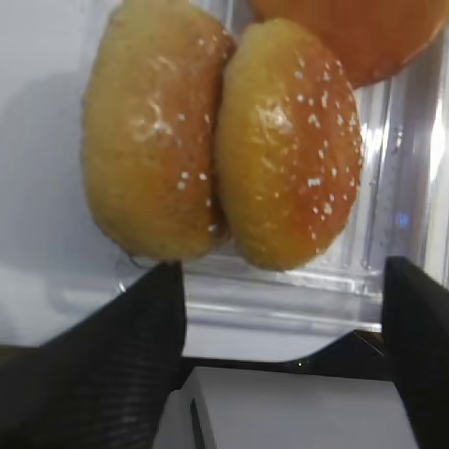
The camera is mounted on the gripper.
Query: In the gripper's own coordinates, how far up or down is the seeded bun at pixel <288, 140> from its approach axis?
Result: 35 millimeters up.
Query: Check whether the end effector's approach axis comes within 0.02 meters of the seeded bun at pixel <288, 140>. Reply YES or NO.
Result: NO.
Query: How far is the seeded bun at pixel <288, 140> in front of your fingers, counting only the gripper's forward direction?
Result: About 42 millimeters.
